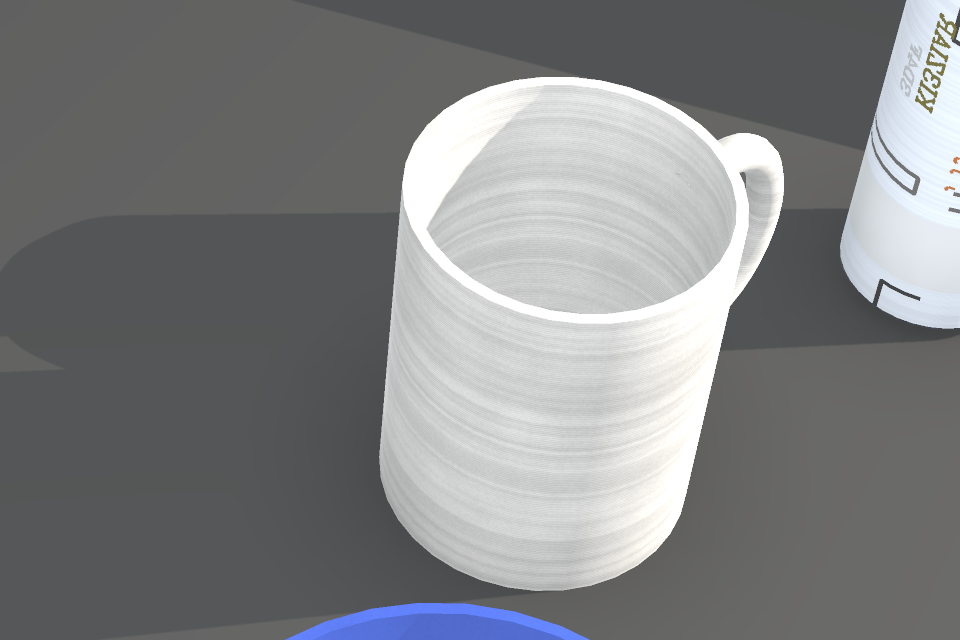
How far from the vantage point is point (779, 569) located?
25.64 inches

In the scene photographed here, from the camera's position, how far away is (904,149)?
0.671 meters

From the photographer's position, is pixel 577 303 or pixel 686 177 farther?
pixel 577 303

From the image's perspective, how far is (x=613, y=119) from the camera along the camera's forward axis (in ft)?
2.048

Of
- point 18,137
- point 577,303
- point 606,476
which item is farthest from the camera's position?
point 18,137

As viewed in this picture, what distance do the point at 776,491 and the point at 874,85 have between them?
0.561 feet

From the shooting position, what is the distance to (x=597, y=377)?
57.9 cm

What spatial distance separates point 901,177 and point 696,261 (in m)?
0.079

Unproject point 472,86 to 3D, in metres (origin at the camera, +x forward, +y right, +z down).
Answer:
(0.767, -0.002, -0.072)

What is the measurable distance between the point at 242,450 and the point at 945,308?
20.2 centimetres

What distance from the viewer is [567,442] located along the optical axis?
1.955ft

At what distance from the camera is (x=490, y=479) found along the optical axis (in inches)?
24.05

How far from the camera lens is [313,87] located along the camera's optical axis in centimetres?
76.1

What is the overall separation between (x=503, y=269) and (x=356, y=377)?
0.174 ft

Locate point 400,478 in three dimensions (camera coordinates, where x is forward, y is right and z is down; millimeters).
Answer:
(640, -20, 41)

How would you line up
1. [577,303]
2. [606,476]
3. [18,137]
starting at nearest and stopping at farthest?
[606,476] → [577,303] → [18,137]

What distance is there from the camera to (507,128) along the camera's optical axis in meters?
0.625

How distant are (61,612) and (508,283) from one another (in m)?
0.147

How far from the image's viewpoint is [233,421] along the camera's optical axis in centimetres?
67.0

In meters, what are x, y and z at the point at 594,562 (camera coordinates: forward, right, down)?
(0.635, 0.029, 0.062)

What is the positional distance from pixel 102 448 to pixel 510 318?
14.5 cm

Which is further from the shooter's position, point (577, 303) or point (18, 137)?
point (18, 137)

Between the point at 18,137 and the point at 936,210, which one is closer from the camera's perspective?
the point at 936,210
